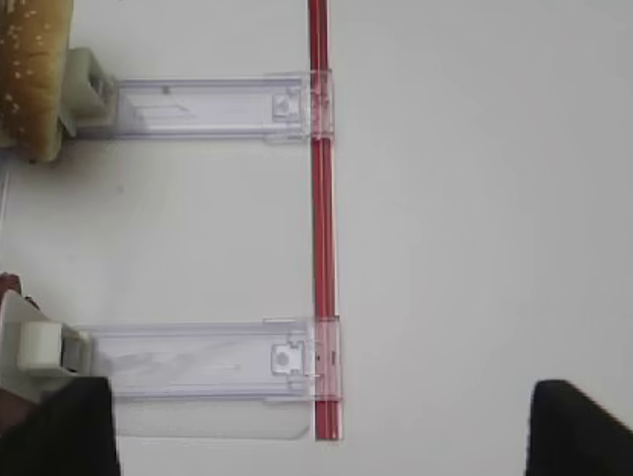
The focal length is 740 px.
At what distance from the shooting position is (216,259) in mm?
364

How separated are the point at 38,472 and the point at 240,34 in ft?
1.135

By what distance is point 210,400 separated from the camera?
341mm

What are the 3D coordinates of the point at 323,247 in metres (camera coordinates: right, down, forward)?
(0.003, 0.005, 0.366)

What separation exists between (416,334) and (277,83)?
0.497 feet

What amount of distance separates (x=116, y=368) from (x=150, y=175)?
0.320 ft

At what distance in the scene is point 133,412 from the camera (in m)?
0.339

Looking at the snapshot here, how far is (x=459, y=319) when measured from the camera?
1.159 ft

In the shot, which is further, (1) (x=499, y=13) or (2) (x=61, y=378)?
(1) (x=499, y=13)

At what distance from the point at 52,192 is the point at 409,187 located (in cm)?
17.9

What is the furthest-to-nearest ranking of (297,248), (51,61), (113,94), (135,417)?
(113,94)
(297,248)
(135,417)
(51,61)

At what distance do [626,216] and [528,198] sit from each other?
0.048 meters

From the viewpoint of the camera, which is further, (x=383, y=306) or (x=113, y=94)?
(x=113, y=94)

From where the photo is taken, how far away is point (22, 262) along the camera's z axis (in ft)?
1.193

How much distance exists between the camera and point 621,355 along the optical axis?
34.7 cm

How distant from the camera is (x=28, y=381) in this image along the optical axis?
1.016 ft

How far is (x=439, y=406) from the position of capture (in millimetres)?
340

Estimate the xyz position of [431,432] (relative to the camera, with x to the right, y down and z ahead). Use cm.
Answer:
(5.2, 8.7, 33.6)

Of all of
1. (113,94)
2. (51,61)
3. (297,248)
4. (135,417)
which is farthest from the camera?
(113,94)

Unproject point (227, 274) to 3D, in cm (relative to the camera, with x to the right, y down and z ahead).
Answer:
(-4.3, 1.8, 36.1)

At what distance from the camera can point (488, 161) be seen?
38.1 centimetres

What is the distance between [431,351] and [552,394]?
0.792 ft

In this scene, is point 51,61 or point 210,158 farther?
point 210,158
